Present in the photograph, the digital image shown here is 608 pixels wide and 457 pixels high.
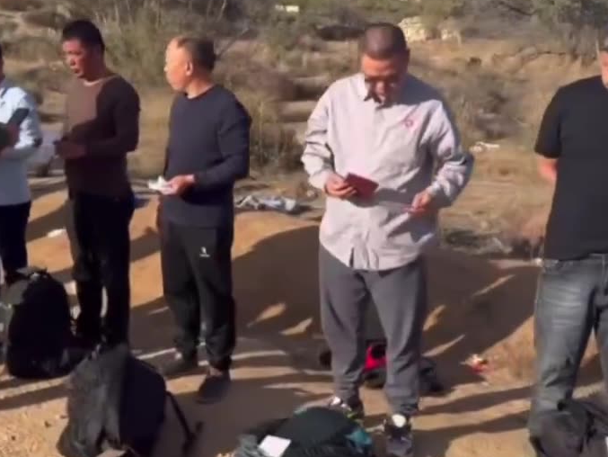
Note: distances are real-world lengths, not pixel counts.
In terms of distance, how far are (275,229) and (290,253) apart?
0.36 m

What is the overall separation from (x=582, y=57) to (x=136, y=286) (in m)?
19.0

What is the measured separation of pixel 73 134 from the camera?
562cm

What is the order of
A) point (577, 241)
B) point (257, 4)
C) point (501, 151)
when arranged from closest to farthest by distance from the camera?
point (577, 241) < point (501, 151) < point (257, 4)

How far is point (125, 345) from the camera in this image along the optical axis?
4938 mm

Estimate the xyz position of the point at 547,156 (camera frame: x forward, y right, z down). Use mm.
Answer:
(4722, 1021, -302)

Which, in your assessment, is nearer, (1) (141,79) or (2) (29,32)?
(1) (141,79)

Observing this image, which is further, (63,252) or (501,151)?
(501,151)

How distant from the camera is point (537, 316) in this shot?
15.8 feet

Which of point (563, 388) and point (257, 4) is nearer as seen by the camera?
point (563, 388)

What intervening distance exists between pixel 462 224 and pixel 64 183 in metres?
4.08

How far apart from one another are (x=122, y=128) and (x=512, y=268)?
3496mm

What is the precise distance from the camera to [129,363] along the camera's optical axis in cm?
478

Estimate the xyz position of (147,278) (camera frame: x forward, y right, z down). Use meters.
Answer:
(8.10, -1.16, 0.37)

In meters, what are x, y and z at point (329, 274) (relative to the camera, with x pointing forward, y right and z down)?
(4.96, 0.11, 0.21)

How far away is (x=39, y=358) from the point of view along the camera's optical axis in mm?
5739

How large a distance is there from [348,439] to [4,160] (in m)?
2.45

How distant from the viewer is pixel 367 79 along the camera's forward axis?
15.2ft

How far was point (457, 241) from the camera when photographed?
34.0ft

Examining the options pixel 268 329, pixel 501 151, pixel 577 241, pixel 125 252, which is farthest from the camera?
pixel 501 151

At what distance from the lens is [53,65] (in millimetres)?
23335

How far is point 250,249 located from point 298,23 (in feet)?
75.4

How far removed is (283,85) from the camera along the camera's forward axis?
20.4 meters
